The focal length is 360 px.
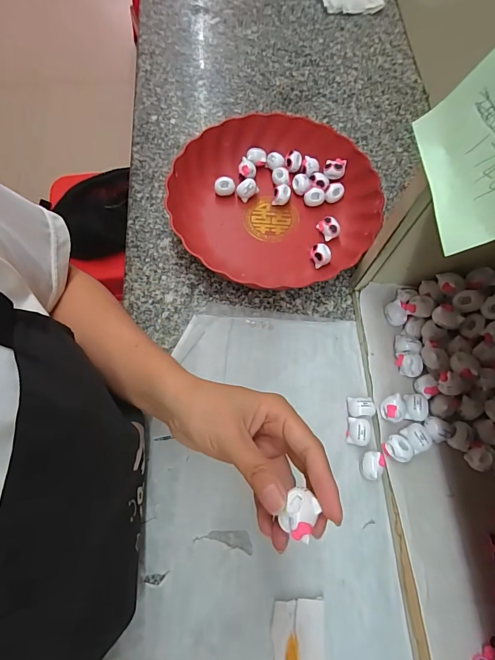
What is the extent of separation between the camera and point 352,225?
45.0 centimetres

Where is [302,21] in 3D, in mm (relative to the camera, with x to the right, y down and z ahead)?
(92, -525, 631)

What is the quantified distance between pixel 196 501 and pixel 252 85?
23.01 inches

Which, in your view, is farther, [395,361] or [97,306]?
[395,361]

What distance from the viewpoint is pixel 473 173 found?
197 mm

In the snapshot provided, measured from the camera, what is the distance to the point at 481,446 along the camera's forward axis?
0.340 m

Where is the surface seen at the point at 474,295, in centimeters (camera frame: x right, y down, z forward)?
(21.0, -3.1, 34.8)

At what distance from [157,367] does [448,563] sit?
0.296 m

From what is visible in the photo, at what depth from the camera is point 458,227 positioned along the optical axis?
0.196 m

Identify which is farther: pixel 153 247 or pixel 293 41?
pixel 293 41

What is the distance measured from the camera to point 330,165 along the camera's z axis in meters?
0.464

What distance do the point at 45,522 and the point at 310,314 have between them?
31.5 cm

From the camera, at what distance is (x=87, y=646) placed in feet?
0.717

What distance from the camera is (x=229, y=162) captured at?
0.484 meters

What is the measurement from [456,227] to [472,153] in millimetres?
41

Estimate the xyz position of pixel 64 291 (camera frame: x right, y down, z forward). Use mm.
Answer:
(-166, -34, 319)

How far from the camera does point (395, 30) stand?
63.1 centimetres

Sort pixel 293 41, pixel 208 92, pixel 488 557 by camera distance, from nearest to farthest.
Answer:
1. pixel 488 557
2. pixel 208 92
3. pixel 293 41

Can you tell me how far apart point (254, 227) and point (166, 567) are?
0.376m

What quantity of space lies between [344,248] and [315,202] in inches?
2.83

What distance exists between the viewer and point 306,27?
625mm

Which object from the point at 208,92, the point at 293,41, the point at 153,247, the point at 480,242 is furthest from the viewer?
the point at 293,41
